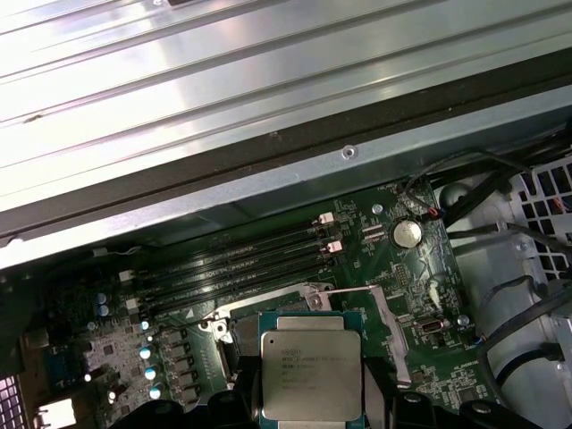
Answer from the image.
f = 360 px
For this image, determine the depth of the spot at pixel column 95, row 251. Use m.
It's roughly 0.219 metres from the lens.
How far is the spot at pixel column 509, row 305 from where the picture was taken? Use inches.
Estimated at 10.5 inches.
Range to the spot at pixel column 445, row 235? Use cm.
It's 25.9 centimetres away.
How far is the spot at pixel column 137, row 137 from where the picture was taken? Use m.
Maybe 0.294 metres.
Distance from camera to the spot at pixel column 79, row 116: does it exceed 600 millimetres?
Nope.
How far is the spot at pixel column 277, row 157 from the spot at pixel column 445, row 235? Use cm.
It comes to 19.0 centimetres.
